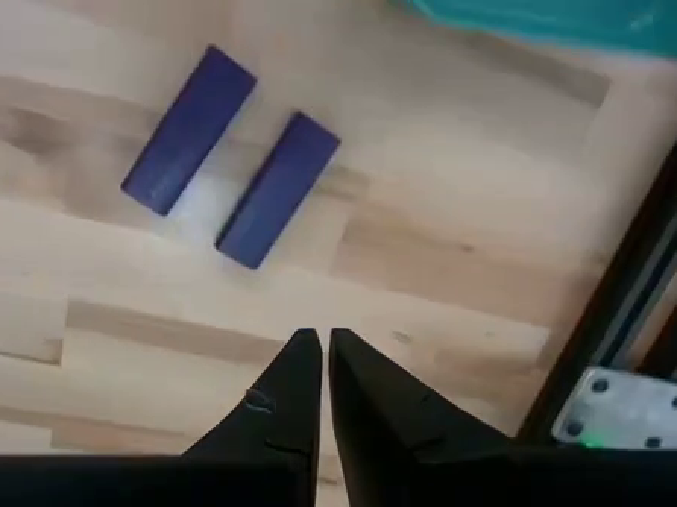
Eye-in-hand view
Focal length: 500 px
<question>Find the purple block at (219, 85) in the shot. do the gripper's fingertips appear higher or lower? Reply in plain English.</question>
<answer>In the shot, the gripper's fingertips appear lower than the purple block at (219, 85).</answer>
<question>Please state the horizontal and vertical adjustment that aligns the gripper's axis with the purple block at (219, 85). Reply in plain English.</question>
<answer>To line the gripper up with the purple block at (219, 85) in its own frame, it should move 39 millimetres left and 56 millimetres up.</answer>
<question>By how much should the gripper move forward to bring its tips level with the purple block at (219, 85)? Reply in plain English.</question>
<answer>In the gripper's forward direction, the gap from the tips to the purple block at (219, 85) measures 130 millimetres.</answer>
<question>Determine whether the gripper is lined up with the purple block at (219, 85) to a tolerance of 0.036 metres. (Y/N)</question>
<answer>N.</answer>
